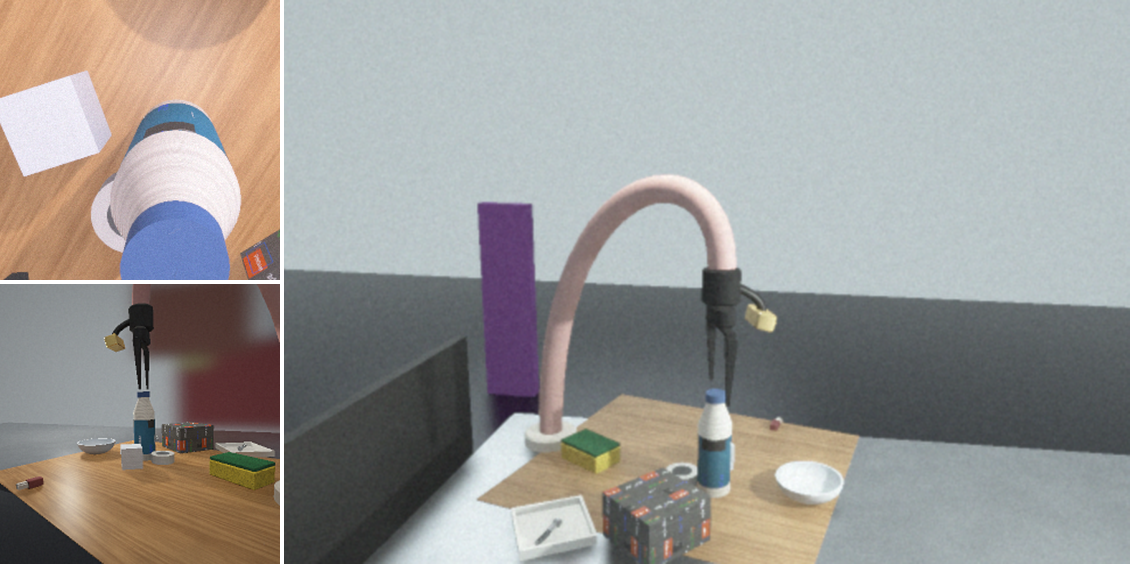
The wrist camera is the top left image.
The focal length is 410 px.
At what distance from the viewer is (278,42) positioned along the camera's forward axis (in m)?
0.24

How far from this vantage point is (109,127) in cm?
26.6

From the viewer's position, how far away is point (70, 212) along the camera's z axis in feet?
0.93

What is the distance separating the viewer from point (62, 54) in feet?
0.85

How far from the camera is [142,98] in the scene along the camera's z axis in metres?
0.26
